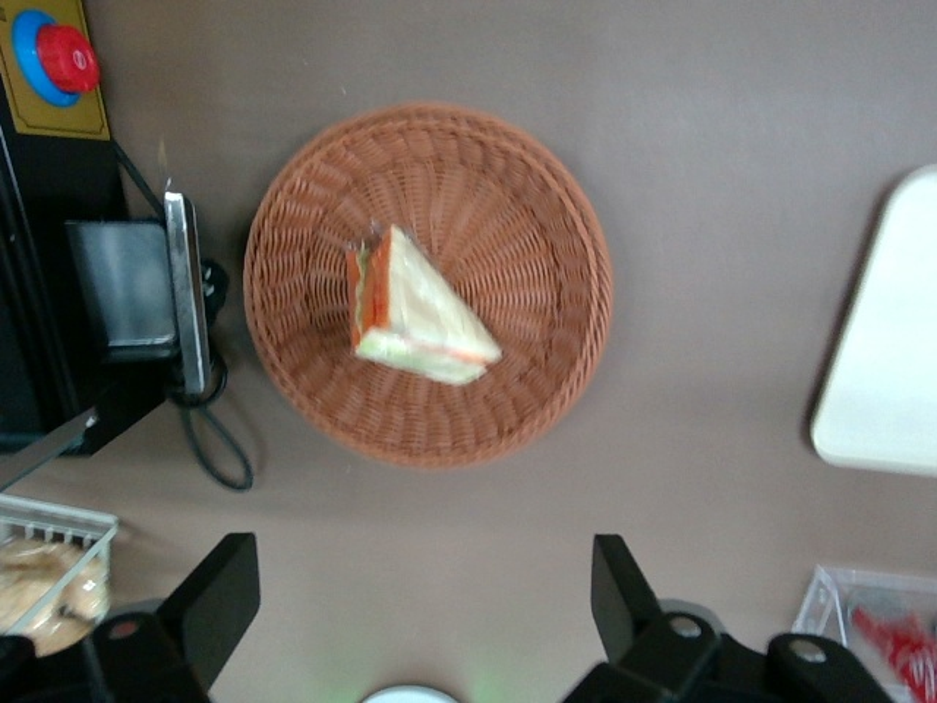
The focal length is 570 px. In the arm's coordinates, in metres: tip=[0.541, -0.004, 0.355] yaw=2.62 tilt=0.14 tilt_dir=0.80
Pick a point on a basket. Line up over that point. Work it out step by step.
Basket: at (540, 189)
Going straight down, the gripper lands at: (467, 312)
Error right in the picture ≈ 0.056 m
Error up in the picture ≈ 0.095 m
Picture right, in the arm's axes = (cos(yaw), sin(yaw)) = (cos(2.62), sin(2.62)) = (-0.867, 0.498)
Picture up, in the arm's axes = (-sin(yaw), cos(yaw)) = (-0.498, -0.867)
Move = error right × picture right + error up × picture up = 0.056 × (-0.867, 0.498) + 0.095 × (-0.498, -0.867) = (-0.096, -0.054) m
Goal = tip + move = (0.541, -0.004) + (-0.096, -0.054) = (0.445, -0.058) m
Length of the move = √((-0.096)² + (-0.054)²) = 0.110 m
Lined up before moving (within 0.02 m)? 0.110 ≥ 0.02, so no
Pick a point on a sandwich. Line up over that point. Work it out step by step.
Sandwich: at (417, 309)
Going straight down, the gripper lands at: (467, 312)
Error right in the picture ≈ -0.034 m
Error up in the picture ≈ 0.014 m
Picture right, in the arm's axes = (cos(yaw), sin(yaw)) = (cos(2.62), sin(2.62)) = (-0.867, 0.498)
Picture up, in the arm's axes = (-sin(yaw), cos(yaw)) = (-0.498, -0.867)
Move = error right × picture right + error up × picture up = -0.034 × (-0.867, 0.498) + 0.014 × (-0.498, -0.867) = (0.023, -0.029) m
Goal = tip + move = (0.541, -0.004) + (0.023, -0.029) = (0.564, -0.033) m
Length of the move = √(0.023² + (-0.029)²) = 0.037 m
Lined up before moving (within 0.02 m)? 0.037 ≥ 0.02, so no
